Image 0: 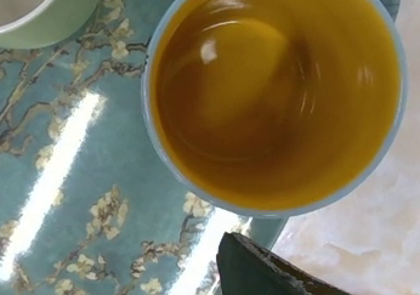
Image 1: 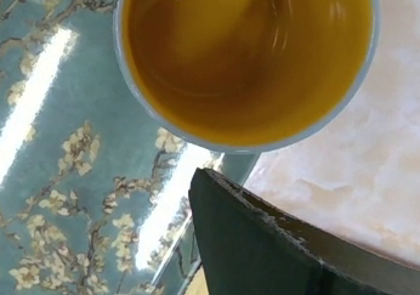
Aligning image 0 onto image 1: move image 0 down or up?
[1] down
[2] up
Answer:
[2] up
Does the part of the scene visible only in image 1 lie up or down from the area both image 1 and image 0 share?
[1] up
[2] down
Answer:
[2] down
